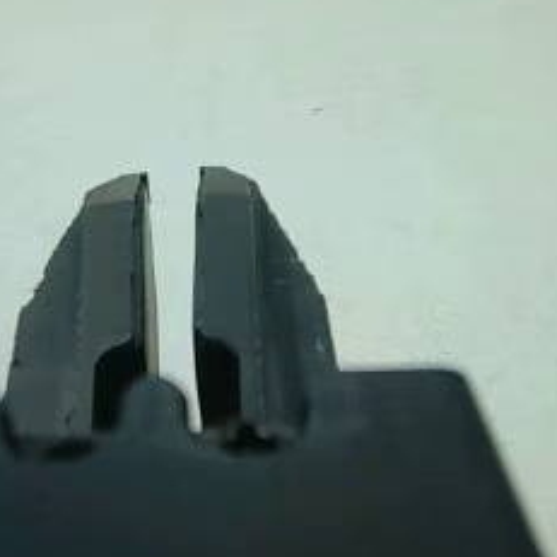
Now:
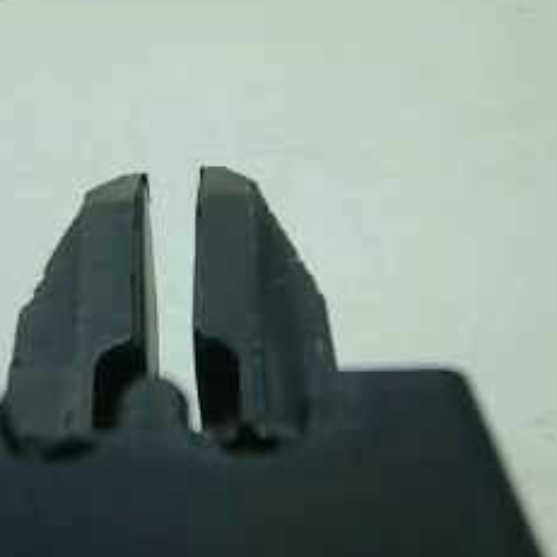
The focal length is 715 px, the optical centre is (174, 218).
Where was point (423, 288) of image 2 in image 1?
[528, 218]
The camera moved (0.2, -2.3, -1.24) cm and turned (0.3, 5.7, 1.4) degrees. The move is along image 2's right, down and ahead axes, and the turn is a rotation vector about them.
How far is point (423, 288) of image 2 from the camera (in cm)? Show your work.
Match in image 1: (528, 218)
Lens distortion: small
Corrected for the turn = (528, 218) rotated by (-0.3, -5.7, -1.4) degrees = (443, 214)
Parallax in y = 214 - 288 = -74 px
Pixels from centre = 214 - 218 = -4 px
Depth = (focal length × move down - pixels from centre × move ahead) / parallax = (715 × (-2.3) - (-4) × (-1.24)) / (-74) = (-1644.5 - 4.96) / (-74) = -1649.46 / (-74) = 22.3 cm
